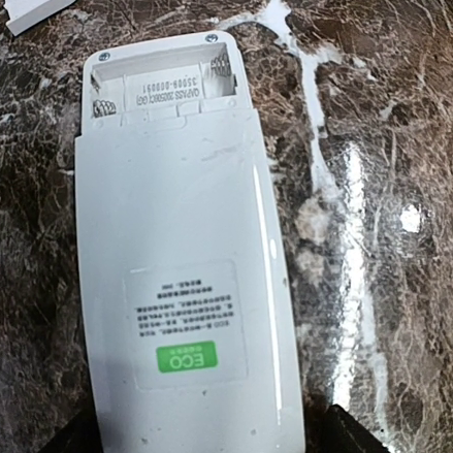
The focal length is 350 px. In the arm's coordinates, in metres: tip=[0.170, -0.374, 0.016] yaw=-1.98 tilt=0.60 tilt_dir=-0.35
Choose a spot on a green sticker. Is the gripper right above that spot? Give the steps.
Green sticker: at (196, 355)
Where the gripper would land: (211, 428)
Offset right in the image ≈ -0.003 m
Offset up in the image ≈ 0.024 m
Image right, in the arm's axes = (cos(yaw), sin(yaw)) = (cos(-1.98), sin(-1.98)) = (-0.398, -0.917)
Image up, in the arm's axes = (-sin(yaw), cos(yaw)) = (0.917, -0.398)
Move = offset right * image right + offset up * image up = -0.003 * (-0.398, -0.917) + 0.024 * (0.917, -0.398) = (0.023, -0.007) m
Goal = tip + move = (0.170, -0.374) + (0.023, -0.007) = (0.193, -0.381) m
Distance to move = sqrt(0.023^2 + (-0.007)^2) = 0.024 m
Lined up (within 0.02 m)? 0.024 >= 0.02, so no
